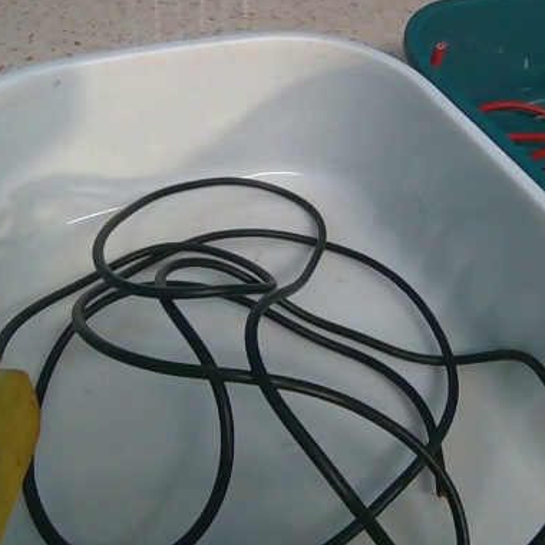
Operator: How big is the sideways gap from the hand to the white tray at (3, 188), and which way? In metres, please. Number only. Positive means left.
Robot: +0.099
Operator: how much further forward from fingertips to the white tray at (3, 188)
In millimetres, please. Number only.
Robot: 91
